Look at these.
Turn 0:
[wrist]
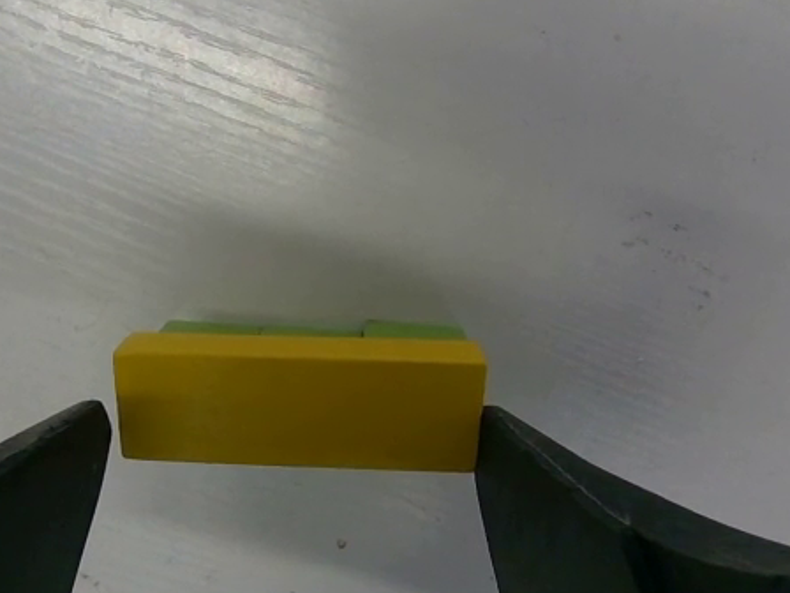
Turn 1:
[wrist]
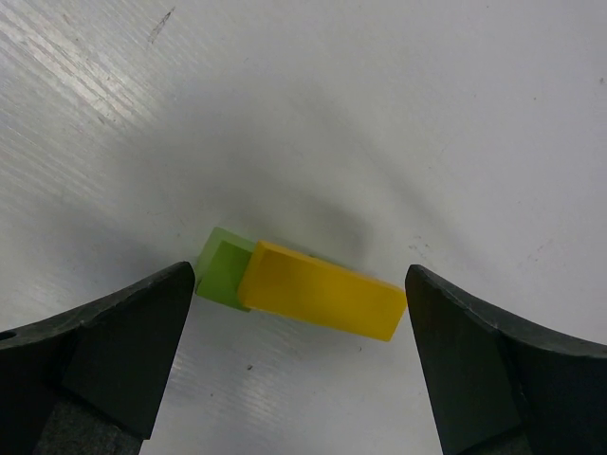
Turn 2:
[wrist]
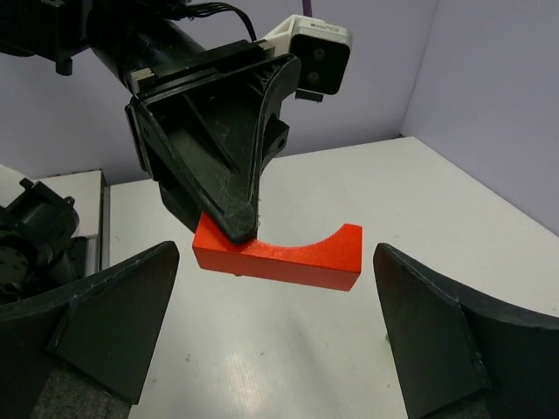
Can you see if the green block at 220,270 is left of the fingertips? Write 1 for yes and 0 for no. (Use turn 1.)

1

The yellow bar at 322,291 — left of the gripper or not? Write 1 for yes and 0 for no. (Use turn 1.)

0

